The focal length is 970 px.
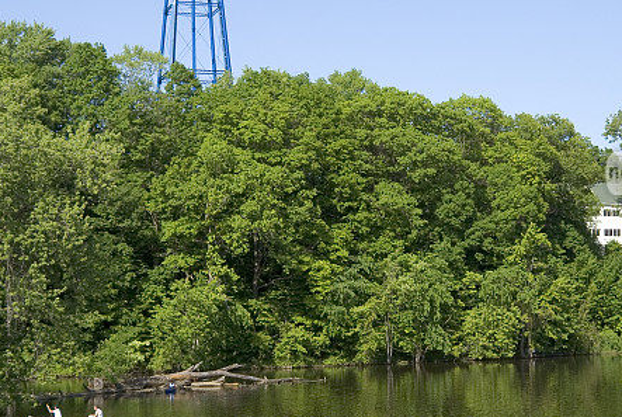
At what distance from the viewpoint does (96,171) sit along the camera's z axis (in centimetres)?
6201

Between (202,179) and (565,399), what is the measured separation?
114 feet

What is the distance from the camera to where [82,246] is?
193 ft

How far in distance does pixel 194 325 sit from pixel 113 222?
12.5 meters

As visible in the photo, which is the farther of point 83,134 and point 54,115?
point 54,115

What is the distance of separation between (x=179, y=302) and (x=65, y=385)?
33.5ft

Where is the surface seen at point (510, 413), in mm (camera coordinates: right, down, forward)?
(11108, 11405, 54101)

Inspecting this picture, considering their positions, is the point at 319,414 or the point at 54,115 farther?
the point at 54,115

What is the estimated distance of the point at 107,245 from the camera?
208 feet

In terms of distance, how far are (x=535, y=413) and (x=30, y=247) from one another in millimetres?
29864

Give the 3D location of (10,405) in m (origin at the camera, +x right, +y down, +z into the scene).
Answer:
(-17.69, 11.57, 58.68)

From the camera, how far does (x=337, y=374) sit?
262ft

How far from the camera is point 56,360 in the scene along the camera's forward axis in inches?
2160

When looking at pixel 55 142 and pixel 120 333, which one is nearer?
pixel 55 142

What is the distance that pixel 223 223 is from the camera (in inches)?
3155

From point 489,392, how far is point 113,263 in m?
27.1

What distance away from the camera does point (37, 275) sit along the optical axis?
181ft

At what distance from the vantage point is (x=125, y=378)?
233 feet

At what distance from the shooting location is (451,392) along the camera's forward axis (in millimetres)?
65387

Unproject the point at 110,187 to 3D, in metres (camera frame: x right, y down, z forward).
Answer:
(-12.71, -1.35, 62.29)

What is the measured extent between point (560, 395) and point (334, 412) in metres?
15.7
